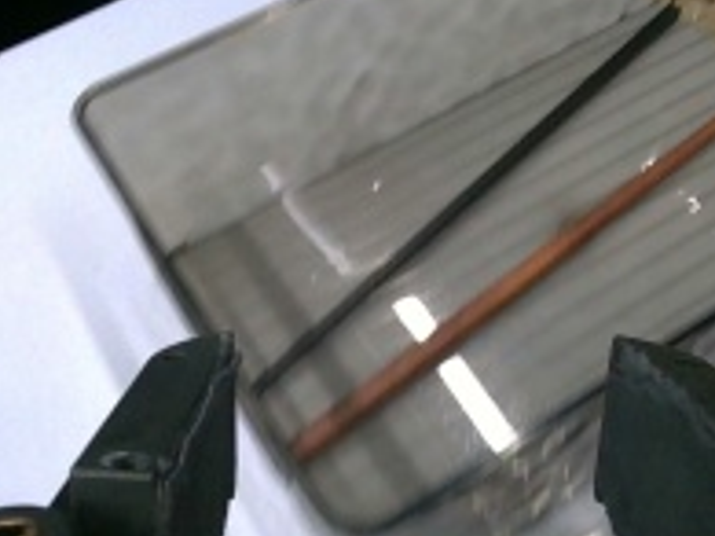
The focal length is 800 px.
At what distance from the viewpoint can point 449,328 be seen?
25.8 cm

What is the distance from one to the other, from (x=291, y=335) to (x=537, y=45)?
15.5 centimetres

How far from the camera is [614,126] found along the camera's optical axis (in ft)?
1.002

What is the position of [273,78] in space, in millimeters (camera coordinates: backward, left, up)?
(-264, 27, 61)

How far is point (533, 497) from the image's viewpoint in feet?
0.655

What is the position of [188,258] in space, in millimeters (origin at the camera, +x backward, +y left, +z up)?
(-287, 61, 3)

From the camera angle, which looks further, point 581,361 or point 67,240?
point 67,240

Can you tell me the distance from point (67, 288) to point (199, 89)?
0.091 m

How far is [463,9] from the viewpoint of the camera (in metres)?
0.290

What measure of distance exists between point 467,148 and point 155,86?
0.121 metres

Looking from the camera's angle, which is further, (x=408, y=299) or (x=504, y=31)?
(x=504, y=31)

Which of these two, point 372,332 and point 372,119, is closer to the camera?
point 372,332

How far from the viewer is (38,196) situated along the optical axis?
1.033ft

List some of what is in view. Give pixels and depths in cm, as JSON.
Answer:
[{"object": "black stick", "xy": [474, 189], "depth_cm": 29.1}, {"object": "brown stick", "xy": [555, 258], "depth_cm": 26.9}]

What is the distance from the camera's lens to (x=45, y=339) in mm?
274

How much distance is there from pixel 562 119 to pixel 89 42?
8.39 inches

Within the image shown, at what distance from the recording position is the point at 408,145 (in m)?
0.309

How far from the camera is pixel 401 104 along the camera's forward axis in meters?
0.303
